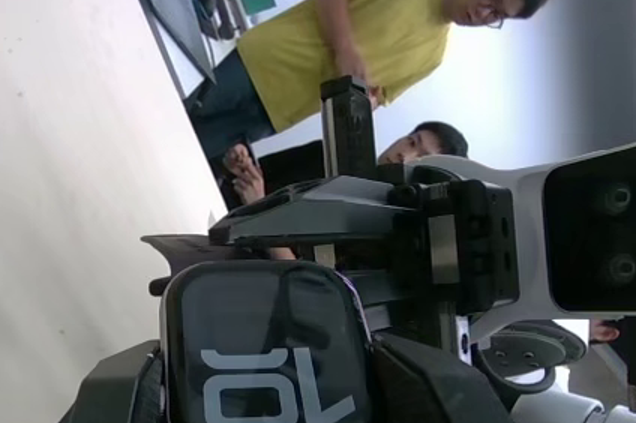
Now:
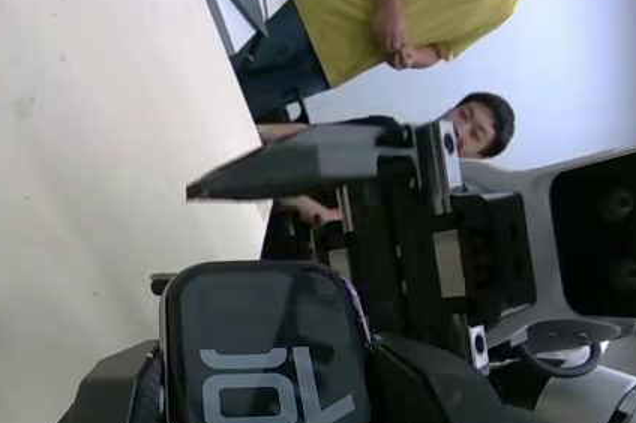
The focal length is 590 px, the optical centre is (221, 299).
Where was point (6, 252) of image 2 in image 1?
out of view
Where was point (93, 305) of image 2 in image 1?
[58, 343]
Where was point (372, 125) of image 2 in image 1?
moved
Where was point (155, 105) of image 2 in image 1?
[112, 144]
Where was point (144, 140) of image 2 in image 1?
[103, 177]
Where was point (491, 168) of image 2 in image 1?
moved
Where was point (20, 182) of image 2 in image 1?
out of view
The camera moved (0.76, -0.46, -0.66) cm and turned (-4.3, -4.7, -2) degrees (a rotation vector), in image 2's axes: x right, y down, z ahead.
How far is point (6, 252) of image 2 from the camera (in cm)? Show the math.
In image 1: out of view, so can't triangulate
Depth ≈ 20.6 cm
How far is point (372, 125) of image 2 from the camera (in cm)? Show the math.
In image 1: it moved, so can't triangulate
Depth ≈ 17.0 cm
